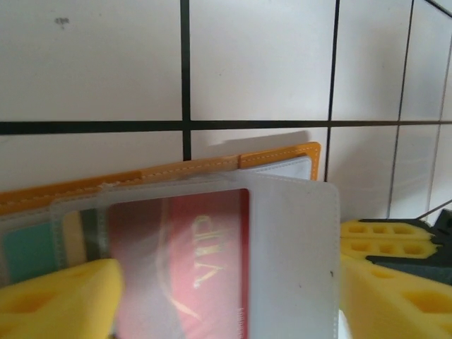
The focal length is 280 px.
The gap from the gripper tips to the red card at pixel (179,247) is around 0.9 inches.
